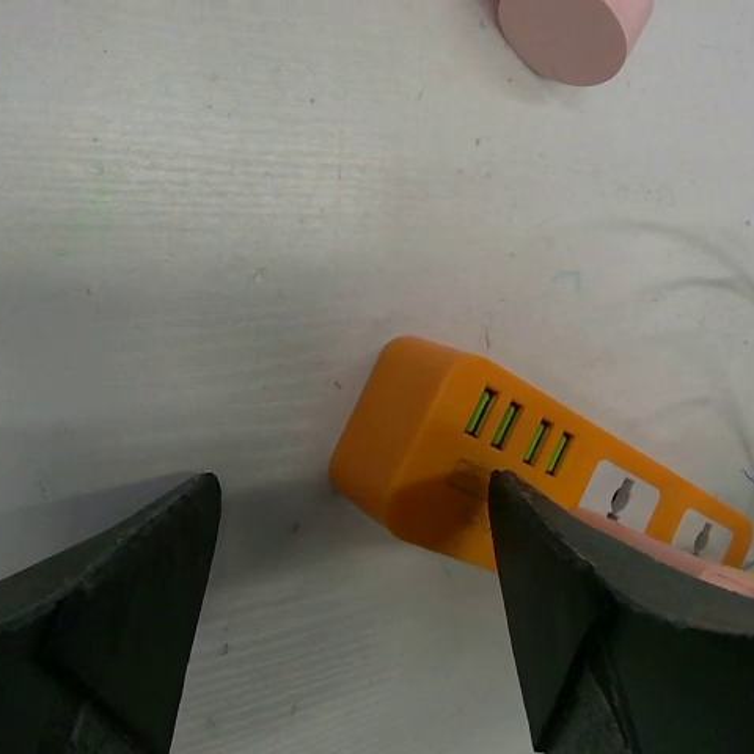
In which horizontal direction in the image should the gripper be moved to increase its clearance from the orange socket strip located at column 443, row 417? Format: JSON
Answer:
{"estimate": "left"}
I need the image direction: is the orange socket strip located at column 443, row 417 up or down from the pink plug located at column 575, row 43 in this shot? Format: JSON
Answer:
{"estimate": "down"}
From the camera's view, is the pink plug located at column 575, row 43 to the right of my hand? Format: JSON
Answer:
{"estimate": true}
